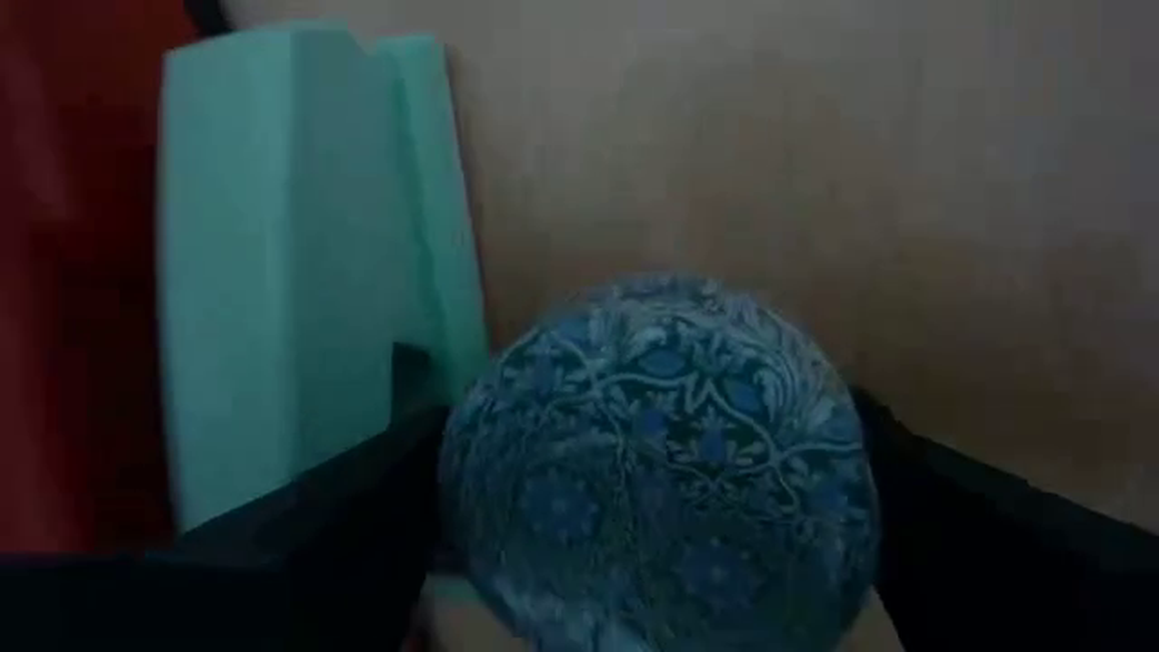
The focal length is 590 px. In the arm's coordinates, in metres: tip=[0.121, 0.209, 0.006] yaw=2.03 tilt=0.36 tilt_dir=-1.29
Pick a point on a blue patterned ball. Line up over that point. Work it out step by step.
Blue patterned ball: at (656, 459)
Spot straight below the gripper: (639, 428)
Error right in the image ≈ 0.011 m
Error up in the image ≈ 0.013 m (as if seen from straight overhead; perspective puts the point's pixel below the landing spot)
Image right, in the arm's axes = (cos(yaw), sin(yaw)) = (cos(2.03), sin(2.03)) = (-0.443, 0.896)
Image up, in the arm's axes = (-sin(yaw), cos(yaw)) = (-0.896, -0.443)
Move = error right × image right + error up × image up = 0.011 × (-0.443, 0.896) + 0.013 × (-0.896, -0.443) = (-0.017, 0.004) m
Goal = tip + move = (0.121, 0.209) + (-0.017, 0.004) = (0.104, 0.213) m
Distance to move = √((-0.017)² + 0.004²) = 0.017 m
Lined up before moving (within 0.02 m)? 0.017 < 0.02, so yes
